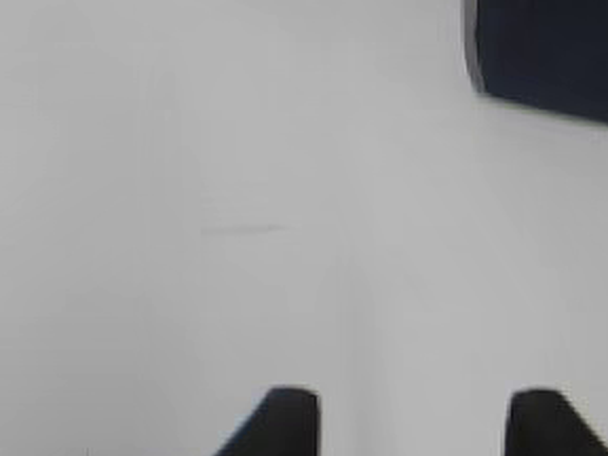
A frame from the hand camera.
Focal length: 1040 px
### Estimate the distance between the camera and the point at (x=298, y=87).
0.464 meters

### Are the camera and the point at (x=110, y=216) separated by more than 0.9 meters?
No

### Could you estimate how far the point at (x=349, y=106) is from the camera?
0.457 meters

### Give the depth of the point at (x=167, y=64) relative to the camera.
0.474 meters

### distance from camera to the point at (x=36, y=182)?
0.439 meters

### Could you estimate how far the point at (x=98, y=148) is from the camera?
0.448 meters

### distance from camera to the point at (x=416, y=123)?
0.450 meters

